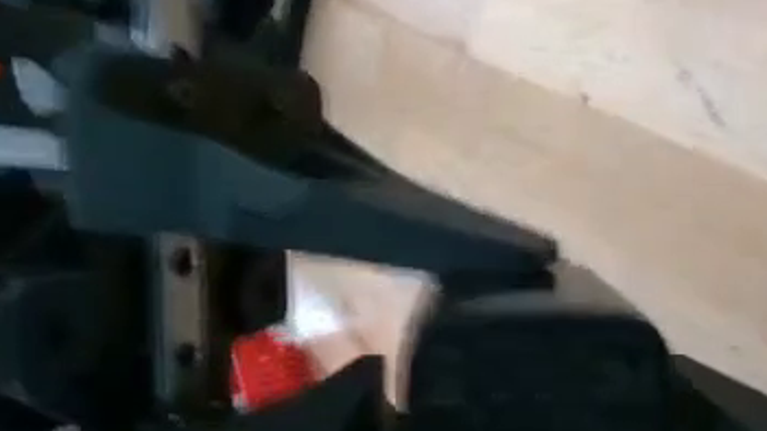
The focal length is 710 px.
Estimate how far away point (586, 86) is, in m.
0.296
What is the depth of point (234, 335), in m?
0.166
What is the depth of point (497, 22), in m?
0.346
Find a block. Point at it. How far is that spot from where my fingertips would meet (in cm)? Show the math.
Where the fingertips would meet: at (520, 386), depth ≈ 10.9 cm
Block: at (538, 410), depth ≈ 9.3 cm
Ahead = object depth − fingertip depth = 9.3 − 10.9 = -1.6 cm
Right of the fingertips ≈ 0.1 cm
Down from the fingertips ≈ 0.0 cm
Distance = √(ahead² + right² + down²) = √((-1.6)² + 0.1² + 0.0²) = 1.6 cm
